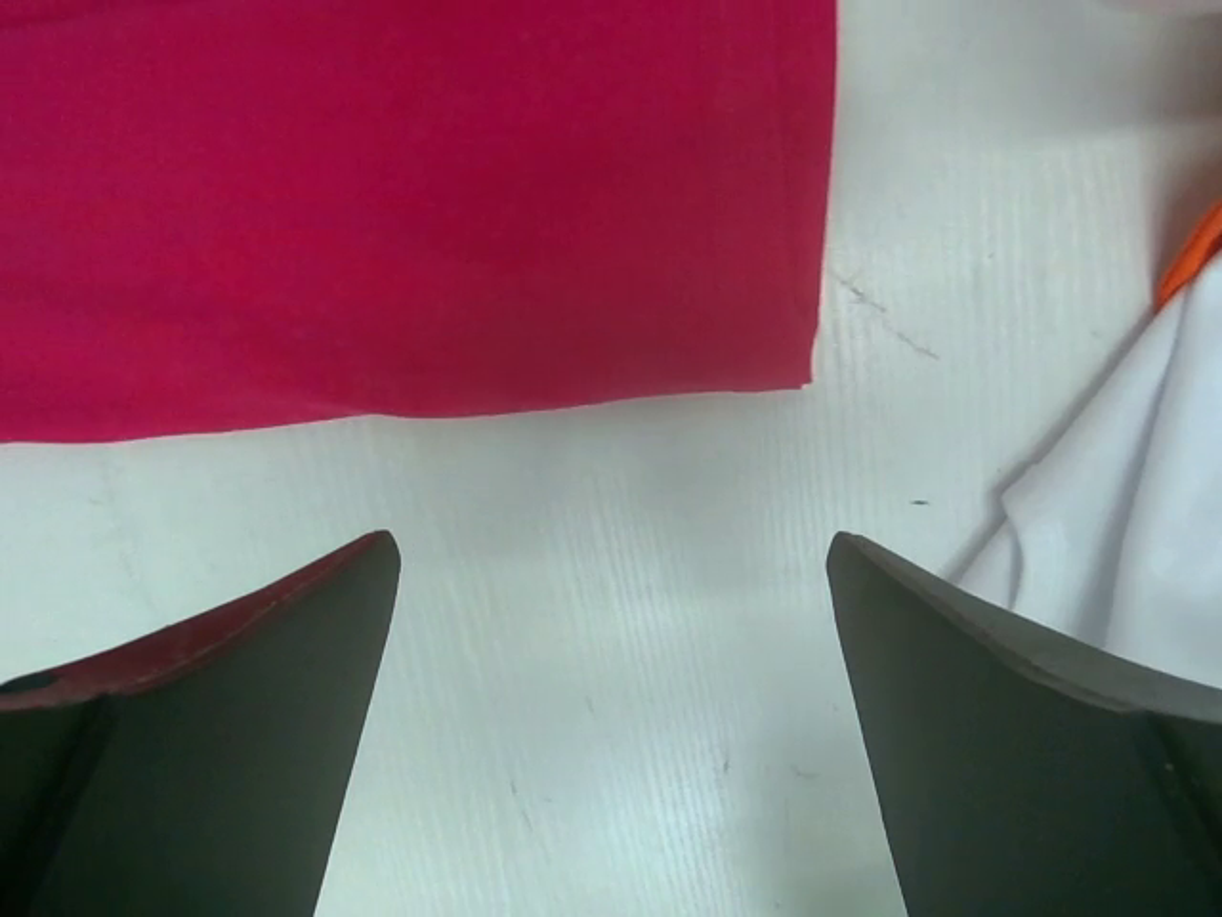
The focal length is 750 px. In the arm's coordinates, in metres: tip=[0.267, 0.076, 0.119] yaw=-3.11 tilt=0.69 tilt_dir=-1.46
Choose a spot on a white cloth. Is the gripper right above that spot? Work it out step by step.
White cloth: pixel (1127, 535)
Where the gripper would land: (631, 459)
Gap right in the image ≈ 0.160 m
Gap up in the image ≈ -0.022 m
Image right, in the arm's axes = (cos(yaw), sin(yaw)) = (cos(-3.11), sin(-3.11)) = (-1.000, -0.032)
Image up, in the arm's axes = (-sin(yaw), cos(yaw)) = (0.032, -1.000)
Move = gap right * image right + gap up * image up = 0.160 * (-1.000, -0.032) + (-0.022) * (0.032, -1.000) = (-0.161, 0.017) m
Goal = tip + move = (0.267, 0.076) + (-0.161, 0.017) = (0.106, 0.093) m
Distance to move = sqrt((-0.161)^2 + 0.017^2) = 0.162 m
Lined up (within 0.02 m)? 0.162 >= 0.02, so no
